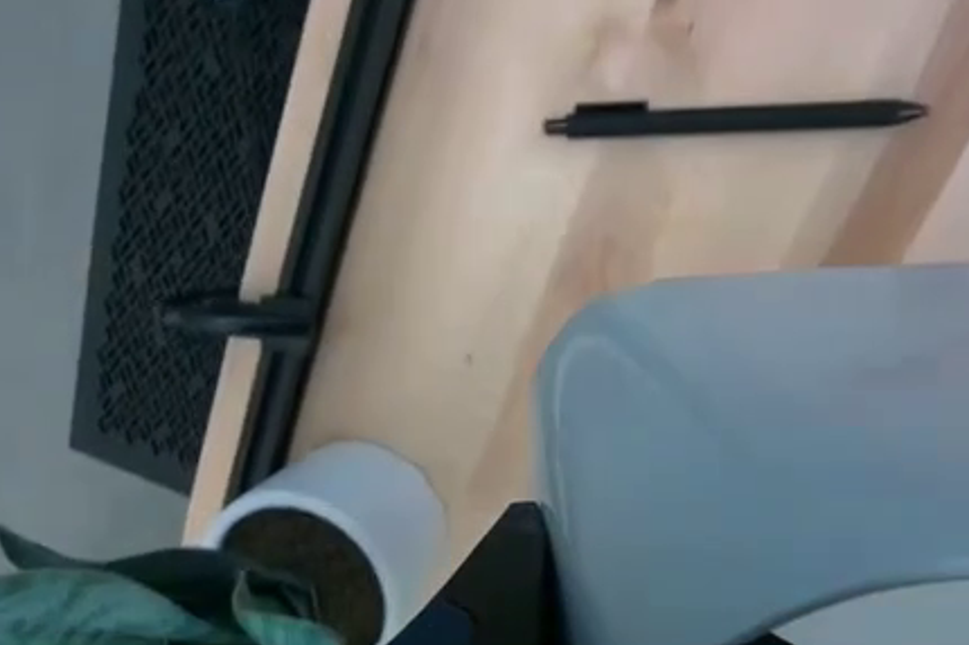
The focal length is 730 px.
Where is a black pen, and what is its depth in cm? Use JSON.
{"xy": [627, 118], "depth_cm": 29.8}
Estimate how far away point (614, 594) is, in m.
0.07
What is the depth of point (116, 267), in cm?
68.6
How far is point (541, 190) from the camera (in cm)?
31.7
